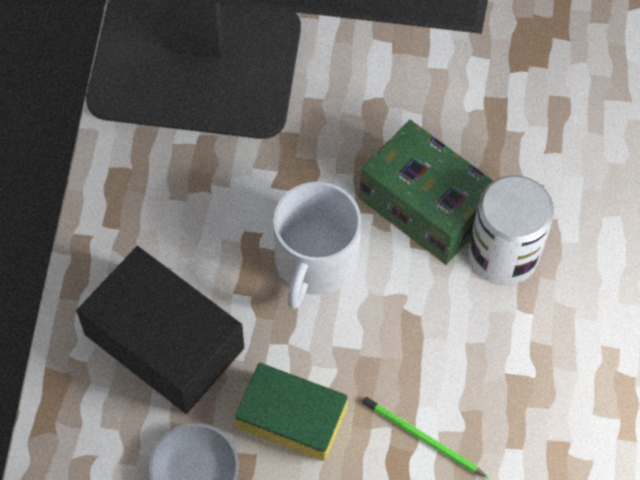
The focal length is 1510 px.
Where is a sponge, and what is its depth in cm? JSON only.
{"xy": [291, 411], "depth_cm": 146.0}
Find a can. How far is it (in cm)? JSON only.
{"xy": [510, 229], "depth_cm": 146.4}
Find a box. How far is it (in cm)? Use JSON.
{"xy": [161, 329], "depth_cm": 146.2}
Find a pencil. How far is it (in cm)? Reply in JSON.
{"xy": [423, 436], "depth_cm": 147.8}
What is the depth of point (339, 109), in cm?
164.8
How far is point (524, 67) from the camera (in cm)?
167.4
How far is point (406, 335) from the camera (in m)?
1.533
